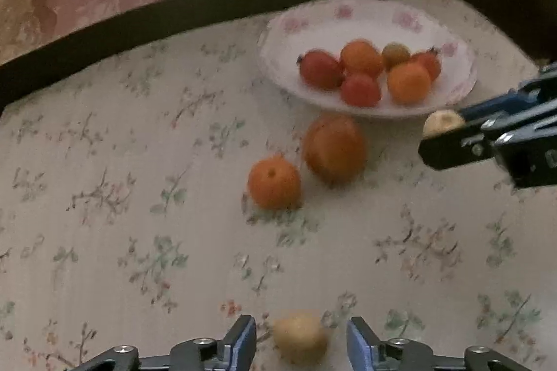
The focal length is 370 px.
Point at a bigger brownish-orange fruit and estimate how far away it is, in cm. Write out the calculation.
Location: (335, 147)
Edge pixels: (312, 123), (357, 176)
Apparent size = sqrt((357 - 312)^2 + (176 - 123)^2) = 70 px
Real size ≈ 4.3 cm
Distance from the camera = focal length * real size / apparent size = 370 * 4.3 / 70 = 22.7 cm
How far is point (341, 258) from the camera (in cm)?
21.5
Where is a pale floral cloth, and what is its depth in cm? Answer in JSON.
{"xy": [109, 204], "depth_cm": 23.5}
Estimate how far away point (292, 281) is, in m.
0.208
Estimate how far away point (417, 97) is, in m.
0.251
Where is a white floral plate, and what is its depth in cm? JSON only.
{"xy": [452, 57], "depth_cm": 27.7}
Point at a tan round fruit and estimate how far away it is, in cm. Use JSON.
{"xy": [443, 121], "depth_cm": 17.6}
